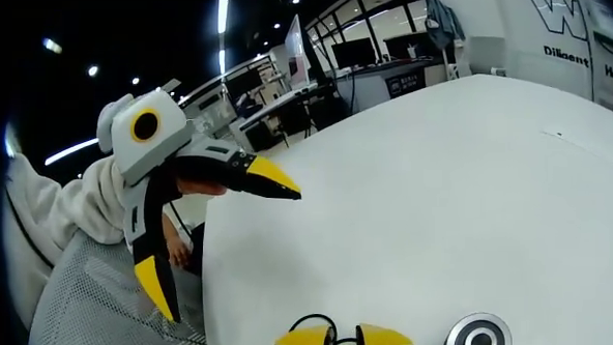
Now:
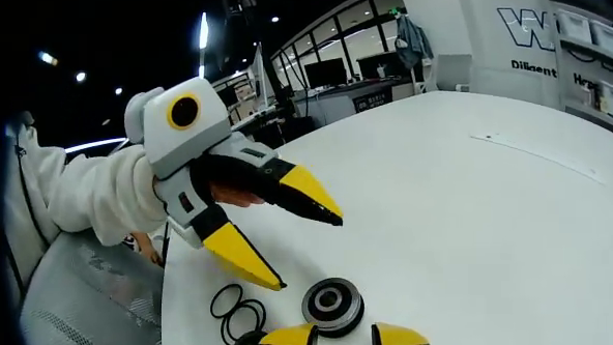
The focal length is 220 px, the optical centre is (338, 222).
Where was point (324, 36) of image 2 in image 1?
[348, 17]
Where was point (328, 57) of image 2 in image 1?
[354, 37]
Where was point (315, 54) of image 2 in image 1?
[339, 35]
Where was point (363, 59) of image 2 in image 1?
[391, 39]
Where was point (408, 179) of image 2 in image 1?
[505, 179]
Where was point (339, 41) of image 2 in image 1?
[363, 22]
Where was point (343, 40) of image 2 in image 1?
[368, 21]
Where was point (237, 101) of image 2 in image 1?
[261, 83]
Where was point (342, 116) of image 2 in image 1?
[374, 97]
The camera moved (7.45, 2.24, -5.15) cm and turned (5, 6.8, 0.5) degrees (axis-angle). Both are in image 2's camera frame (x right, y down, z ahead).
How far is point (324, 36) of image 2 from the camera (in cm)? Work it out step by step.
Same point in image 1: (348, 17)
Lens distortion: too large to triangulate
Estimated depth ≈ 340.7 cm
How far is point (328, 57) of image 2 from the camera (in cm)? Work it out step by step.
Same point in image 1: (354, 37)
Lens distortion: too large to triangulate
Estimated depth ≈ 373.7 cm
